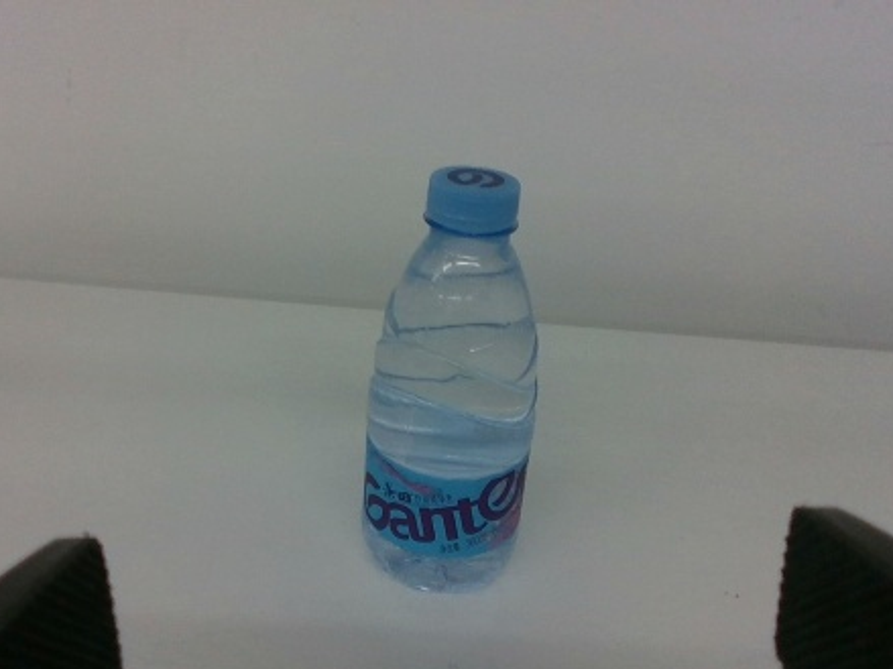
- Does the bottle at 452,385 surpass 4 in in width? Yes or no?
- No
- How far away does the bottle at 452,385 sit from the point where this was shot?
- About 13.0 in from the camera.
